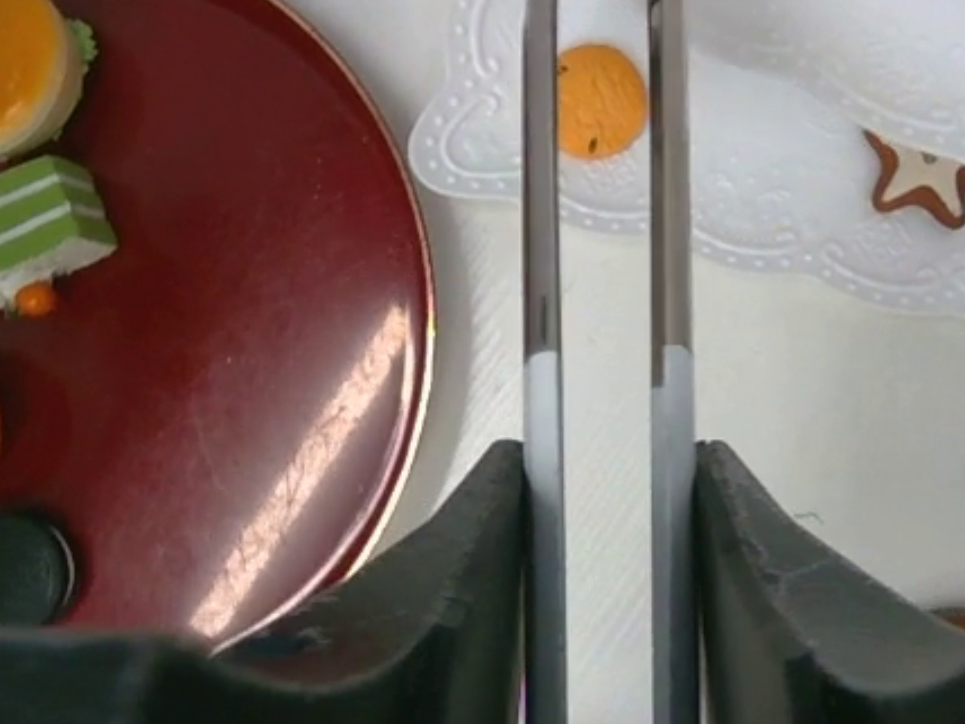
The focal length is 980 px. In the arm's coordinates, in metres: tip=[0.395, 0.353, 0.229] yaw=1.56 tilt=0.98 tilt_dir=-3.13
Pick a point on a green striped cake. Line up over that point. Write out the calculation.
Green striped cake: pixel (19, 231)
Going straight down, the gripper lands at: (634, 447)
Offset right in the image ≈ -0.218 m
Offset up in the image ≈ 0.077 m
Image right, in the arm's axes = (cos(yaw), sin(yaw)) = (cos(1.56), sin(1.56)) = (0.011, 1.000)
Image up, in the arm's axes = (-sin(yaw), cos(yaw)) = (-1.000, 0.011)
Move = offset right · image right + offset up · image up = -0.218 · (0.011, 1.000) + 0.077 · (-1.000, 0.011) = (-0.079, -0.217) m
Goal = tip + move = (0.395, 0.353) + (-0.079, -0.217) = (0.316, 0.136) m
Length of the move = √((-0.079)² + (-0.217)²) = 0.231 m
Lined up before moving (within 0.02 m)? 0.231 ≥ 0.02, so no
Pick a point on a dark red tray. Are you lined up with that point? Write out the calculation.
Dark red tray: pixel (210, 395)
Going straight down, the gripper lands at: (634, 447)
Offset right in the image ≈ -0.160 m
Offset up in the image ≈ 0.019 m
Image right, in the arm's axes = (cos(yaw), sin(yaw)) = (cos(1.56), sin(1.56)) = (0.011, 1.000)
Image up, in the arm's axes = (-sin(yaw), cos(yaw)) = (-1.000, 0.011)
Move = offset right · image right + offset up · image up = -0.160 · (0.011, 1.000) + 0.019 · (-1.000, 0.011) = (-0.021, -0.160) m
Goal = tip + move = (0.395, 0.353) + (-0.021, -0.160) = (0.374, 0.193) m
Length of the move = √((-0.021)² + (-0.160)²) = 0.161 m
Lined up (within 0.02 m)? 0.161 ≥ 0.02, so no
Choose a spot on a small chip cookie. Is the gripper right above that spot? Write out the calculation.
Small chip cookie: pixel (603, 86)
Going straight down, the gripper lands at: (634, 447)
Offset right in the image ≈ -0.011 m
Offset up in the image ≈ 0.133 m
Image right, in the arm's axes = (cos(yaw), sin(yaw)) = (cos(1.56), sin(1.56)) = (0.011, 1.000)
Image up, in the arm's axes = (-sin(yaw), cos(yaw)) = (-1.000, 0.011)
Move = offset right · image right + offset up · image up = -0.011 · (0.011, 1.000) + 0.133 · (-1.000, 0.011) = (-0.133, -0.010) m
Goal = tip + move = (0.395, 0.353) + (-0.133, -0.010) = (0.262, 0.343) m
Length of the move = √((-0.133)² + (-0.010)²) = 0.133 m
Lined up (within 0.02 m)? 0.133 ≥ 0.02, so no
